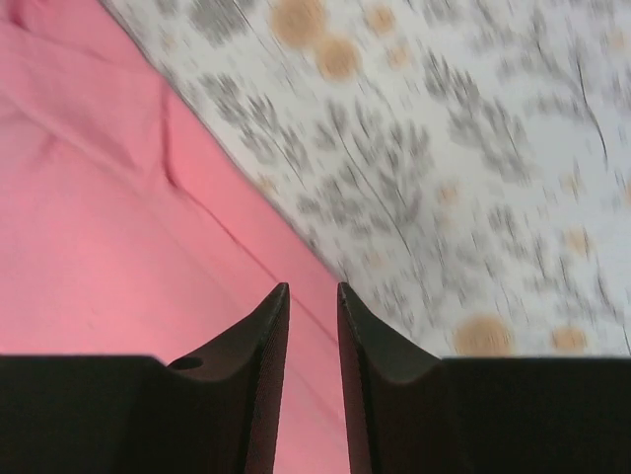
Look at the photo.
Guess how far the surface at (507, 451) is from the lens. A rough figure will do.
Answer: Approximately 3 centimeters
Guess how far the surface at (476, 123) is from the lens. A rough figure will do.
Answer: Approximately 26 centimeters
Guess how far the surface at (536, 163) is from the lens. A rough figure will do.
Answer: Approximately 25 centimeters
